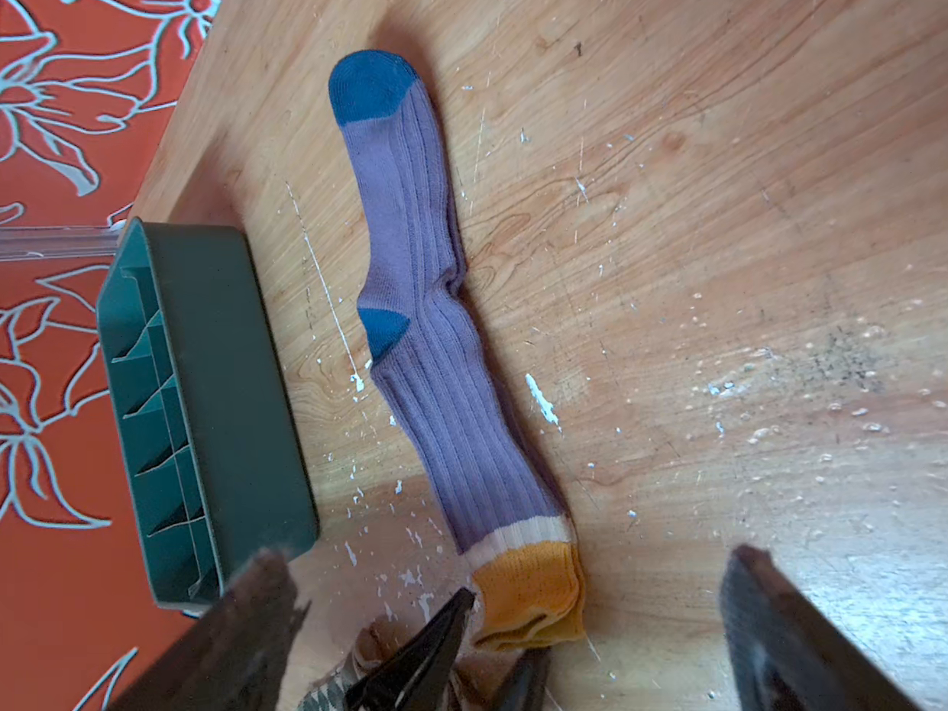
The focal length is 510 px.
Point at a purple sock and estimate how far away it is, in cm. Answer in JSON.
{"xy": [428, 330], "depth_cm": 30.8}
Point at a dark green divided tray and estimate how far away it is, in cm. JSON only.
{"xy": [237, 378], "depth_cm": 43.9}
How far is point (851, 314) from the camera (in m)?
0.175
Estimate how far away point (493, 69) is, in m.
0.271
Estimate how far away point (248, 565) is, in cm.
39.3
